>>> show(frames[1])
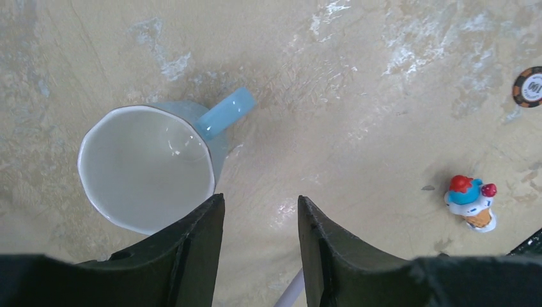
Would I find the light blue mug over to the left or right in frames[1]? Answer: Left.
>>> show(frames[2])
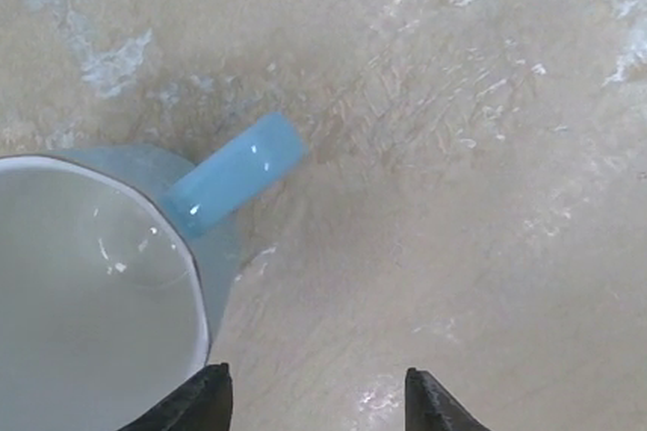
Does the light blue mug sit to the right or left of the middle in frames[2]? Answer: Left.
